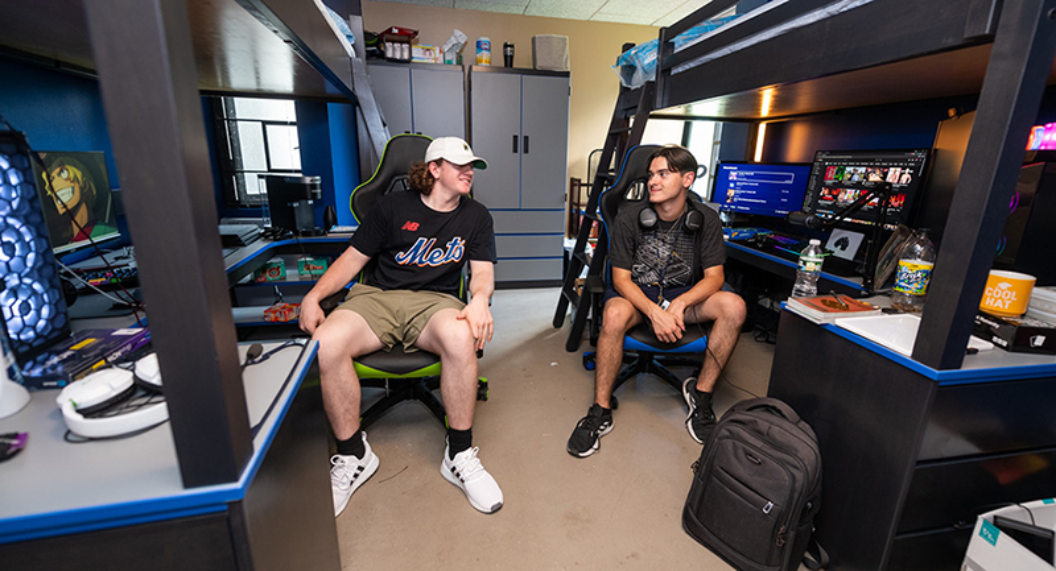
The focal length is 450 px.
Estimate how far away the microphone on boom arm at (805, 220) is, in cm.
174.7
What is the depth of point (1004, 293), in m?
1.269
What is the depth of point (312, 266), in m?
2.943
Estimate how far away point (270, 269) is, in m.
2.875
